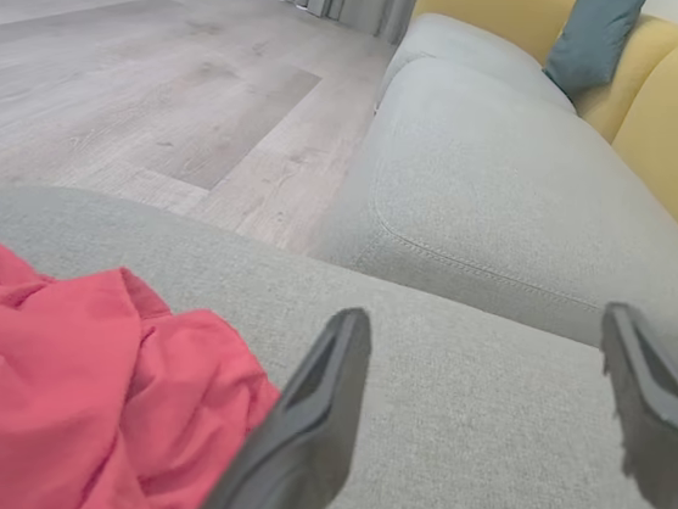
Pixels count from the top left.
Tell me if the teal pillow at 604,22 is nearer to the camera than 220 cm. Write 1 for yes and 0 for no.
1
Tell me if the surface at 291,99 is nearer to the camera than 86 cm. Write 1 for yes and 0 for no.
0
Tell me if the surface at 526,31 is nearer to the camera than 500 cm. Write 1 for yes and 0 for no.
1
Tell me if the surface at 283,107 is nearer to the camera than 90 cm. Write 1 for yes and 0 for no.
0
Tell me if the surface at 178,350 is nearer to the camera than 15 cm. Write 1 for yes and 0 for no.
0
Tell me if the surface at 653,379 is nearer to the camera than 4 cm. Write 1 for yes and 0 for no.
0
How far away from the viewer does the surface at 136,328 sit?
24.5 cm
